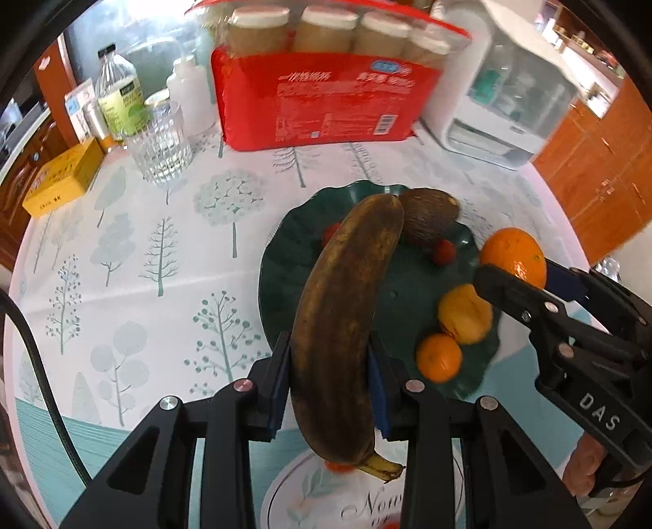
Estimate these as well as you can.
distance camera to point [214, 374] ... 0.19m.
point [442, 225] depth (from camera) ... 0.21m.
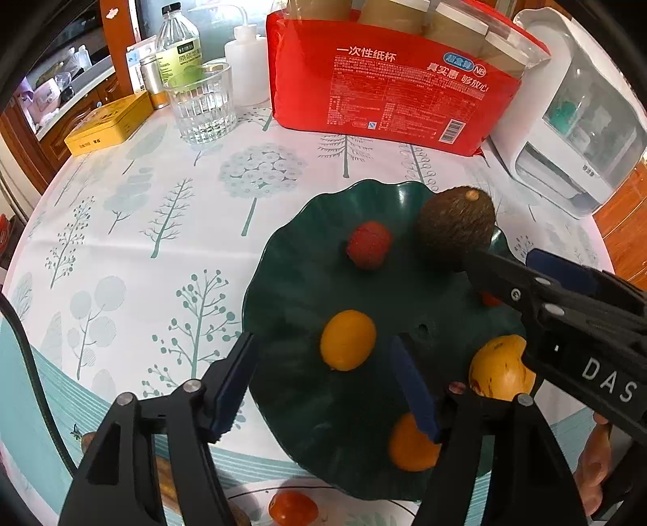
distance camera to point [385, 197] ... 0.20m.
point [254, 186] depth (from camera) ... 0.22m.
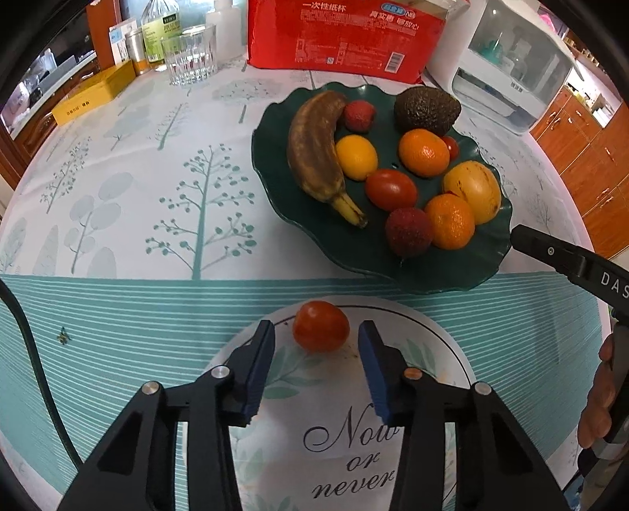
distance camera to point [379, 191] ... 0.15m.
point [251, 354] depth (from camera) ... 0.09m.
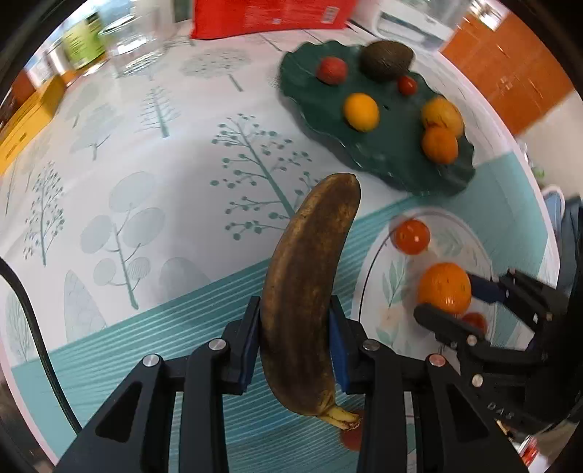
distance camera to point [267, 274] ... 0.11m.
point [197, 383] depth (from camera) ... 0.06m.
